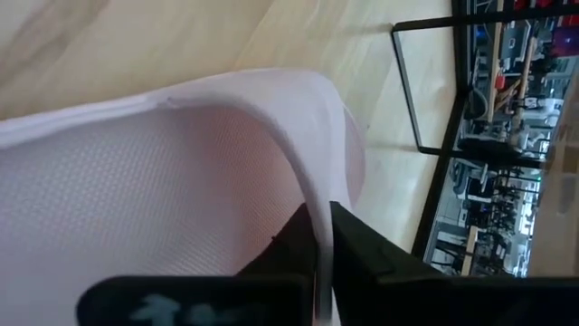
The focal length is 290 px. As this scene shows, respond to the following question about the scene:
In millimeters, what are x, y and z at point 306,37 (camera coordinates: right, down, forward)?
(9, -71, 163)

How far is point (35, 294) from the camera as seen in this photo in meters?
0.08

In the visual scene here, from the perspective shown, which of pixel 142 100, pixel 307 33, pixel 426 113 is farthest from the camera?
pixel 426 113

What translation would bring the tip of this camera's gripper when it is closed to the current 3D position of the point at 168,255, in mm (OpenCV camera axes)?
(-56, 15, 1)

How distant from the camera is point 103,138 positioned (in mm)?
88

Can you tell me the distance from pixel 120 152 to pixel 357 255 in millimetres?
78

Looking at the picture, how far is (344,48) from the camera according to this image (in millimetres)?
199

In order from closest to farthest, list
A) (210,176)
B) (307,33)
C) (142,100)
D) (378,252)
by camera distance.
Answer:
(378,252) < (142,100) < (210,176) < (307,33)

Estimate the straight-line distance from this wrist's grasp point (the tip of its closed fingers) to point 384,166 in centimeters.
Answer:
21.0

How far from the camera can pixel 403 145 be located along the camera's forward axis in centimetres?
34.6

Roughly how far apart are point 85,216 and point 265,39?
0.10 metres

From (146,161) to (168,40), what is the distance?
4.2 centimetres

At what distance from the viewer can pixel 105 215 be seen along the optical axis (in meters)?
0.09

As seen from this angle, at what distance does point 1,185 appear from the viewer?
7.1 cm

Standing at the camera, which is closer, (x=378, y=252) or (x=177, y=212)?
(x=378, y=252)

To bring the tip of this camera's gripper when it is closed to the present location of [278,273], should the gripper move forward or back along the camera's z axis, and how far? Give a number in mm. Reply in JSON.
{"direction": "back", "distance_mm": 50}

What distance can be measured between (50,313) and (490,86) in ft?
9.40

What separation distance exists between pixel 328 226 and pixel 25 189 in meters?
0.08

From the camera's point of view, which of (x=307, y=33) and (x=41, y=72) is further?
(x=307, y=33)

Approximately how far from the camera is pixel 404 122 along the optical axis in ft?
1.10

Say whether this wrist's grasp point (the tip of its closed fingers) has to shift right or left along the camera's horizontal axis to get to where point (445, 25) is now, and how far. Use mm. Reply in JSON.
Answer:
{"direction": "right", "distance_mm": 117}

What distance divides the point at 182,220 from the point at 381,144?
220mm

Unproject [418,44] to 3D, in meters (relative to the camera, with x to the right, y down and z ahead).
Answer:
(0.147, -0.139, 0.336)

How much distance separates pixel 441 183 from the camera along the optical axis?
501 millimetres

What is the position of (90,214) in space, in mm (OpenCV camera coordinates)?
(-60, 14, 87)

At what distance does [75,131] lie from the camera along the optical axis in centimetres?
8.2

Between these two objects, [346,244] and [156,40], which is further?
[156,40]
